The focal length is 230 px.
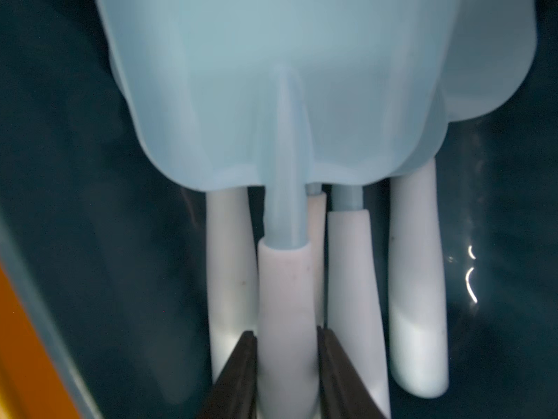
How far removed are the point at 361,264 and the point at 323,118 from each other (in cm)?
6.4

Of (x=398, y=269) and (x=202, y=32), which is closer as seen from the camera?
(x=202, y=32)

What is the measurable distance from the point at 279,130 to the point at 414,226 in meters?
0.084

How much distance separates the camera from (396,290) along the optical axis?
122 millimetres

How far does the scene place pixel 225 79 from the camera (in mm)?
73

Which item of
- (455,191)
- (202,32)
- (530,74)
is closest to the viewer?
(202,32)

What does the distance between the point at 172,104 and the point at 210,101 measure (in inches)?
0.49

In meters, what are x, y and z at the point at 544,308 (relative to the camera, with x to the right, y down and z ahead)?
(0.119, 0.041, 0.108)

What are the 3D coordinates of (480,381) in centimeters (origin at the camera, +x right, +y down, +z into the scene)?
(10.0, 8.0, 11.9)

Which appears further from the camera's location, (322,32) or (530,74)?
(530,74)

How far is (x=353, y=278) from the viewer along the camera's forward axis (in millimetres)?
108

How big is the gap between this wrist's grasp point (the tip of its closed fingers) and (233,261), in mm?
36

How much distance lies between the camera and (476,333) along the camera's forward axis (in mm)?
132

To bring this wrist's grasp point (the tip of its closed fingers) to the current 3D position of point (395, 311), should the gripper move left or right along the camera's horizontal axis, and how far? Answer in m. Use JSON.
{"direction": "right", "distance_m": 0.062}

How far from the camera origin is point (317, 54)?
2.84 inches

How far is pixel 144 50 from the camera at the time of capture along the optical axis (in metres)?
0.069

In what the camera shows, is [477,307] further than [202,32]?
Yes

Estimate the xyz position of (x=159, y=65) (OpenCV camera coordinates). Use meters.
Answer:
(-0.037, -0.041, 0.070)

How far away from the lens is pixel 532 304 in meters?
0.113

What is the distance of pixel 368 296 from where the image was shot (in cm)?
10.9

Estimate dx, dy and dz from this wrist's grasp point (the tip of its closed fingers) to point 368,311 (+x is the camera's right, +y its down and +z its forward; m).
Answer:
(0.043, -0.007, 0.014)

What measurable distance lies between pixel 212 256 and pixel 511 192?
144 mm

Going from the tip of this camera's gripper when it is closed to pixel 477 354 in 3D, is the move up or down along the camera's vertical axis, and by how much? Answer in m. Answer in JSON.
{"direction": "down", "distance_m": 0.020}

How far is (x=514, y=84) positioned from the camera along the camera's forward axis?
9.7 centimetres

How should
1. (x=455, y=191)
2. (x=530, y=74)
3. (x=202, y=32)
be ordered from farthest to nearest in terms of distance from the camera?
(x=455, y=191) > (x=530, y=74) > (x=202, y=32)
